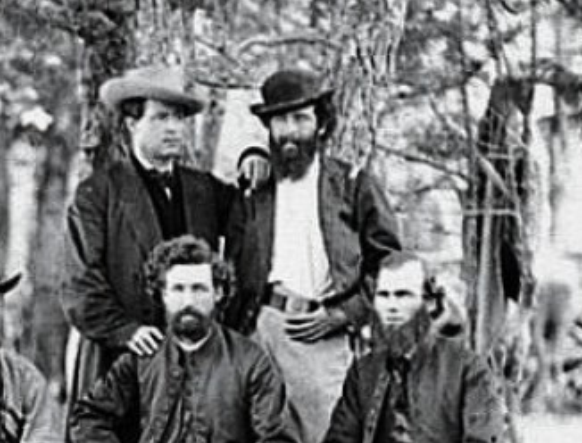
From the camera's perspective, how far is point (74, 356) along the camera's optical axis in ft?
15.2

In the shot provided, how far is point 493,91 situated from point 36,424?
1994 mm

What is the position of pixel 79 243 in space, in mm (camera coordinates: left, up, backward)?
(567, -59, -4401)

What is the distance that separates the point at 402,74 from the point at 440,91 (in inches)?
7.5

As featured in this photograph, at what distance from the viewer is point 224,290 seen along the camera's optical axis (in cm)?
421

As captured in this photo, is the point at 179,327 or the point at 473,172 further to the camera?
the point at 473,172

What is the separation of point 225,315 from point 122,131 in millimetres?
714

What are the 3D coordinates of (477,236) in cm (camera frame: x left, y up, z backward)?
(-58, -5, -523)

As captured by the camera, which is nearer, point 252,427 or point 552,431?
point 252,427

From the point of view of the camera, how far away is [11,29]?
16.4 ft

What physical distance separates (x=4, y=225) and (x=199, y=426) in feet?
3.63

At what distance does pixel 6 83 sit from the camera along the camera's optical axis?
5088mm

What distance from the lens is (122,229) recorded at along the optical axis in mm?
4410

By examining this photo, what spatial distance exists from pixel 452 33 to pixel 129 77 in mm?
1223

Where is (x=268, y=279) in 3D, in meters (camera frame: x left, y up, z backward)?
(0.06, -0.16, -4.47)

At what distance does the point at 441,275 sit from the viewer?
5.05 meters

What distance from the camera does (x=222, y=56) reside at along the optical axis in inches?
206

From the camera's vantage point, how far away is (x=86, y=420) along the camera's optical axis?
4.17 m

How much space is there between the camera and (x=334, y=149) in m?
4.83

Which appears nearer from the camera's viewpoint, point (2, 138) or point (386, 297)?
point (386, 297)

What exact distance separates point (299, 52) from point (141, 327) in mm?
1303
